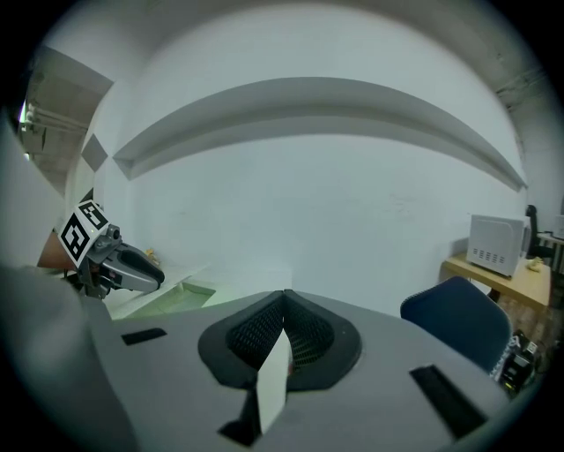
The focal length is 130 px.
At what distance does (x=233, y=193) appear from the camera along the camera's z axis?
536mm

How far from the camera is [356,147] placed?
471 mm

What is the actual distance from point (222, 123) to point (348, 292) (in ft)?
3.212

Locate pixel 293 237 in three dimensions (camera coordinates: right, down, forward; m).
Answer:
(0.039, 0.046, 0.532)

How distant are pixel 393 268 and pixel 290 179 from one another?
619 mm

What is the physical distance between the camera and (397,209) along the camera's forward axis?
18.89 inches

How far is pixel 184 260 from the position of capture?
0.593m

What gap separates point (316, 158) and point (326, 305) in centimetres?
53.5

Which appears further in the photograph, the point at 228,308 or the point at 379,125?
the point at 379,125

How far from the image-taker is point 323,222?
51.5 centimetres

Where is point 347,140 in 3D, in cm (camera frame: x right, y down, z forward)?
(26.9, -35.8, 47.2)

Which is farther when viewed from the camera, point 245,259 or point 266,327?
point 245,259

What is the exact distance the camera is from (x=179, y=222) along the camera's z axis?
0.575 meters

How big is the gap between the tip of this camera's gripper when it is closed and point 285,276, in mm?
421

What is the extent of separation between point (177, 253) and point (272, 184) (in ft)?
1.997

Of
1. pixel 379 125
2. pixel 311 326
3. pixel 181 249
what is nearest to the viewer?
pixel 311 326

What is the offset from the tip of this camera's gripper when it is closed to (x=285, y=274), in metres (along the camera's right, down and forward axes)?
(0.014, 0.141, 0.410)

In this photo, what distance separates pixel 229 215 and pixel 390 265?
0.759m

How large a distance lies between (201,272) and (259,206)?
44.3 centimetres

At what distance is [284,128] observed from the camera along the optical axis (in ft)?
1.605

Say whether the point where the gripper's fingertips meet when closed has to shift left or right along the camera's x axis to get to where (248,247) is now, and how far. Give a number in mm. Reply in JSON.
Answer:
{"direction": "left", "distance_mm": 139}

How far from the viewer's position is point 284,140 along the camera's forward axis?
19.51 inches

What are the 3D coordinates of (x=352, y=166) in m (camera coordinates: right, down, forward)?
(0.283, -0.245, 0.482)

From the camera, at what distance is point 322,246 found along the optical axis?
52.5 cm

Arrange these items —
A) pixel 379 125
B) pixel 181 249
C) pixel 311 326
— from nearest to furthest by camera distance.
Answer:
1. pixel 311 326
2. pixel 379 125
3. pixel 181 249

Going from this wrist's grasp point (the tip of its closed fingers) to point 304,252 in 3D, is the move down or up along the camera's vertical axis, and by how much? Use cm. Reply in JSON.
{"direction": "down", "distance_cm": 5.1}

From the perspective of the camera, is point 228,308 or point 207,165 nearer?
point 228,308
